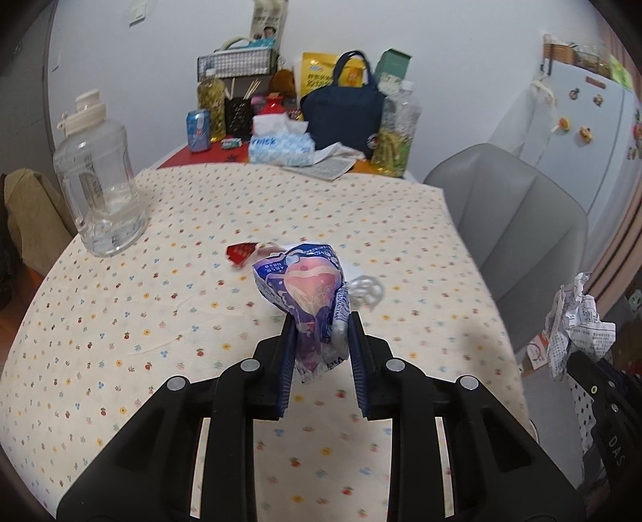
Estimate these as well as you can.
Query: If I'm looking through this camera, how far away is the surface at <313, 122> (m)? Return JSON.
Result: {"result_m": 0.549}
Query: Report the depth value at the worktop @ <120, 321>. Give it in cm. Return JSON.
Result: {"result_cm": 19.6}
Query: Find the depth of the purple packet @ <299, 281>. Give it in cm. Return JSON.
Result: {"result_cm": 12.1}
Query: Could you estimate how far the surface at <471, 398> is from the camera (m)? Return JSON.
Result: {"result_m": 0.056}
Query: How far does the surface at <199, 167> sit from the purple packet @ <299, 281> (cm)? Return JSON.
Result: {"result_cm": 48.2}
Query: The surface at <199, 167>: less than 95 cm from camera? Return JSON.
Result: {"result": true}
